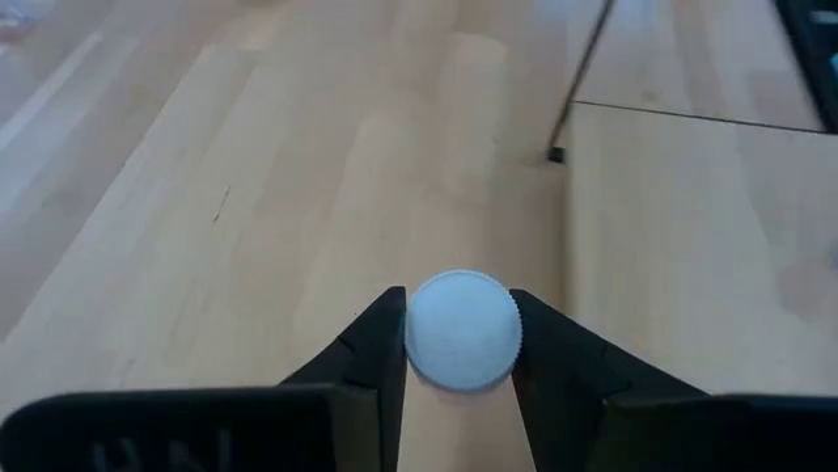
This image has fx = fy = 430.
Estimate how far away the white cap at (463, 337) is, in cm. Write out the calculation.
Actual size ≈ 2.6 cm
Edge pixels: (459, 391), (468, 272)
Apparent size = √((468 − 459)² + (391 − 272)²) = 119 px
Depth = focal length × actual size ÷ apparent size = 430 × 2.6 ÷ 119 = 9.4 cm
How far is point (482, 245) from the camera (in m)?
0.252
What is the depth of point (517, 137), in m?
0.295
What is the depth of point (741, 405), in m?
0.038
